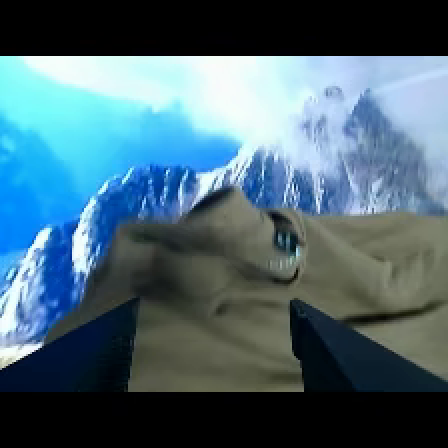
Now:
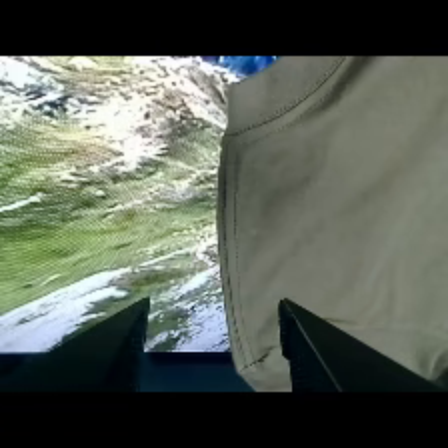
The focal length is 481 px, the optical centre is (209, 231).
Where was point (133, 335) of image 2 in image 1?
on the gripper
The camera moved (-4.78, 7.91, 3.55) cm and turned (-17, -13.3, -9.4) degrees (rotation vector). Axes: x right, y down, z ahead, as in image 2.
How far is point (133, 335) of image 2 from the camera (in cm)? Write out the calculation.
In image 1: it moves with the camera, so can't triangulate
Depth: about 13.8 cm
